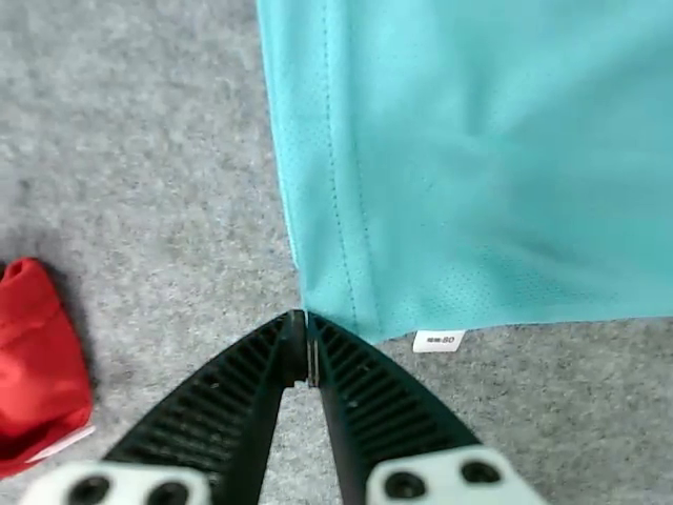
Question: depth from camera for the teal shirt near (473, 158)
Answer: 12.7 cm

Question: Need depth of the small white tag near (436, 339) from the camera.
Answer: 15.7 cm

Question: Which one is closer to the lens, the spot at (539, 95) or the red shirt near (37, 359), in this image?
Answer: the spot at (539, 95)

Question: Quick one: depth of the spot at (448, 80)?
Answer: 11.7 cm

